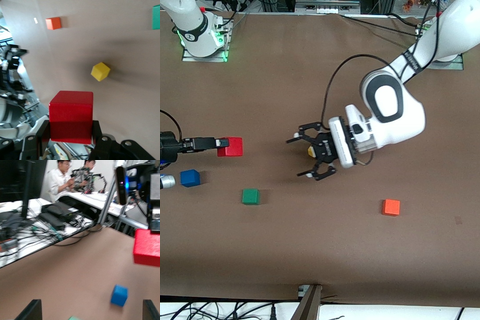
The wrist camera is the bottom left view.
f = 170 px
How wide must the gripper open to fit around the blue cube at (119, 295)?
A: 0.055 m
B: 0.032 m
A
What distance separates the blue cube at (119, 295) from the camera?
A: 0.598 m
B: 0.872 m
A
